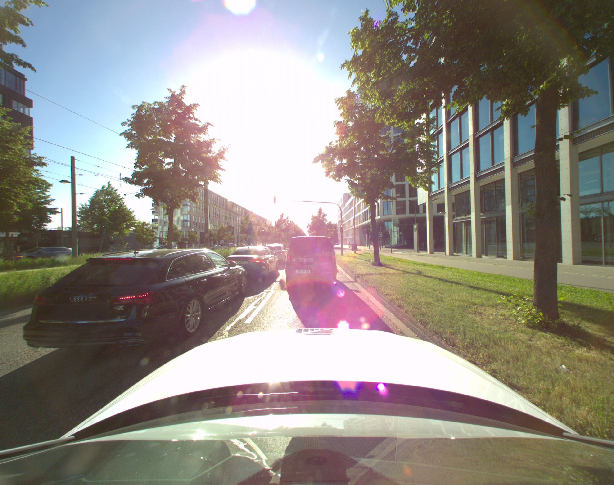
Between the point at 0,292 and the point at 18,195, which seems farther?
the point at 18,195

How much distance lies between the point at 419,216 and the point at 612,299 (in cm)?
4493

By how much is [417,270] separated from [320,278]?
590cm

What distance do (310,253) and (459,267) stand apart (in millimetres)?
10625

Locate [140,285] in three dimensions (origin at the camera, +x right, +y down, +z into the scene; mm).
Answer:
(-2290, 593, 3073)

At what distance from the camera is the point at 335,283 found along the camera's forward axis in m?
8.10

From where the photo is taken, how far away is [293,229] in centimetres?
7991

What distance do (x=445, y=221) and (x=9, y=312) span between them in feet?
95.2

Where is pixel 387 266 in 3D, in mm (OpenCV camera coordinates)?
(4260, 1385, 12852)

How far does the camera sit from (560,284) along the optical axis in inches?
303

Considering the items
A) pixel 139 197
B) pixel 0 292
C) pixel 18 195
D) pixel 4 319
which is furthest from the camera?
pixel 18 195

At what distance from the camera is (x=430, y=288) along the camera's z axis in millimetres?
6848

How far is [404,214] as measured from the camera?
48.0 meters

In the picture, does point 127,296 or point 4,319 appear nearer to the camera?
point 127,296

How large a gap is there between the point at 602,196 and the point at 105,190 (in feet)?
171

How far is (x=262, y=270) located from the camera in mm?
9283

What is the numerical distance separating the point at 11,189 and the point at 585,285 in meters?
29.1

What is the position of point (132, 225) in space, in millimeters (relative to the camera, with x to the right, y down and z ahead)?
(-18040, -1603, 23200)

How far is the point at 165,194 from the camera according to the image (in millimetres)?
14142

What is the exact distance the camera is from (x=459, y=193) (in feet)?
84.2

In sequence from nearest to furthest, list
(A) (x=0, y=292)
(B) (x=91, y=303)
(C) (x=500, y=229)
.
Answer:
(B) (x=91, y=303) < (A) (x=0, y=292) < (C) (x=500, y=229)

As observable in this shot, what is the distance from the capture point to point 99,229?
32.8 metres

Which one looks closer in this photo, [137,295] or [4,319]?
[137,295]
